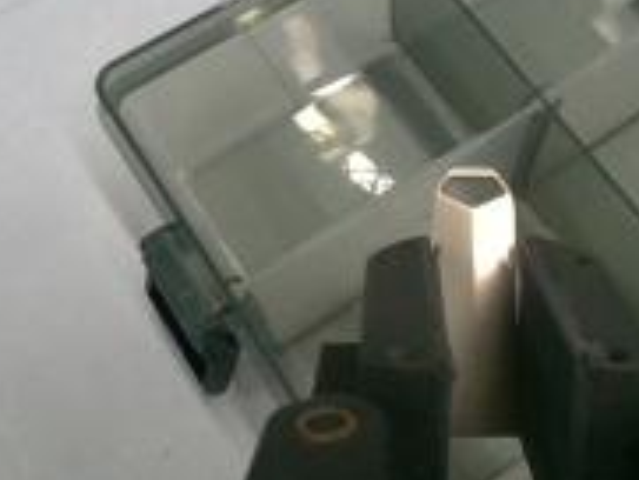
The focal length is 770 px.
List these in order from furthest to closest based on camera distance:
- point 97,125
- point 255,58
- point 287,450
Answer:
point 97,125 → point 255,58 → point 287,450

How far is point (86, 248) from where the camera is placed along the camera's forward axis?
176mm

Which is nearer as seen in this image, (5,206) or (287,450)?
(287,450)

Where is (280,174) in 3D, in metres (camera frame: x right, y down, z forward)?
(-0.008, -0.015, 0.176)

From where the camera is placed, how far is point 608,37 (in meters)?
0.182

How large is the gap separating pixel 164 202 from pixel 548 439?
7.9 cm

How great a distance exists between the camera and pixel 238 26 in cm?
14.9

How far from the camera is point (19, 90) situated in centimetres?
19.2

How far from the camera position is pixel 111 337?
0.551 ft

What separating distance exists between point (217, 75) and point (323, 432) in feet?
0.344

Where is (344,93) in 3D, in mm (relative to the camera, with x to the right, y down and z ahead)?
(6, -34, 181)

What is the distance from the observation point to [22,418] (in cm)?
16.4

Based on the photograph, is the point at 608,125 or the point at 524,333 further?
the point at 608,125

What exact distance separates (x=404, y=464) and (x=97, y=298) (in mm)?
112

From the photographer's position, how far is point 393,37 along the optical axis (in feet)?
0.592

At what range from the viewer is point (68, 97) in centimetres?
19.0
